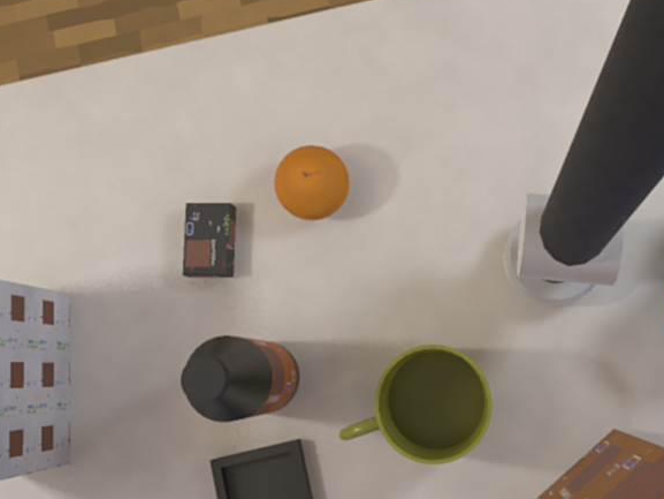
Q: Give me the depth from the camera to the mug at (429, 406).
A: 74.1 centimetres or so.
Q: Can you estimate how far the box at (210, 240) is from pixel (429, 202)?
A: Roughly 19.5 centimetres in a straight line.
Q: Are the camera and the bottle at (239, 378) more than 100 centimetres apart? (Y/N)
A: N.
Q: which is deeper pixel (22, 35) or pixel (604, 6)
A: Farther: pixel (22, 35)
